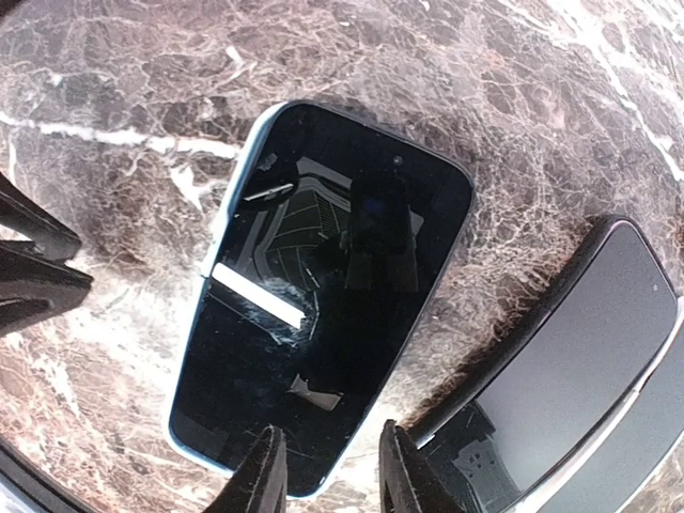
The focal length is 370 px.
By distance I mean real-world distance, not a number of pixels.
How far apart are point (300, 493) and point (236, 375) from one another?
0.061m

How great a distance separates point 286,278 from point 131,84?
10.7 cm

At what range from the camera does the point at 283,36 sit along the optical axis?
0.126m

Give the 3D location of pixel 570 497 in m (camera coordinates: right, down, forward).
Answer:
(0.124, 0.125, 0.134)

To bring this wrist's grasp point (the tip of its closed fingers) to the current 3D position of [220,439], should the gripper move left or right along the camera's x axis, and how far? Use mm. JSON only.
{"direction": "left", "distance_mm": 45}

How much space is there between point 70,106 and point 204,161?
79 millimetres

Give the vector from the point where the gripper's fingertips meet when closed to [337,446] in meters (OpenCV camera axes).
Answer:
(0.002, 0.020, 0.034)

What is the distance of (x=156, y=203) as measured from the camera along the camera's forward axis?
0.134 metres

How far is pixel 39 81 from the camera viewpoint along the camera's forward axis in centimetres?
12.8

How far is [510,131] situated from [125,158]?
6.20 inches

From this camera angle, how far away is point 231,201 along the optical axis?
0.117m

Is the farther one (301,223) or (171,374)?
(171,374)

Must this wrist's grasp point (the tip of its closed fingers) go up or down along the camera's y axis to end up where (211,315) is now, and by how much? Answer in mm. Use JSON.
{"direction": "up", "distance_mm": 31}

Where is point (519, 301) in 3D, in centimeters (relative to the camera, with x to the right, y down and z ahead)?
(7.7, 1.8, 13.6)

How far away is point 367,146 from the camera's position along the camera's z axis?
0.368 ft

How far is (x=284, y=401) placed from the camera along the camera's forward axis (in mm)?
126

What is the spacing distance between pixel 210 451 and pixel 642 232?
20.8cm

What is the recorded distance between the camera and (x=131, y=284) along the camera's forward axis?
0.452ft

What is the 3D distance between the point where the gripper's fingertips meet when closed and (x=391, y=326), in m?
0.044

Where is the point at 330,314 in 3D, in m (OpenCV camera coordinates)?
(0.000, 0.019, 0.121)

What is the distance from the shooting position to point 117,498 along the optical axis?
152 mm

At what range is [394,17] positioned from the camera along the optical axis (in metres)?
0.125

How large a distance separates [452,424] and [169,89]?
0.177 m
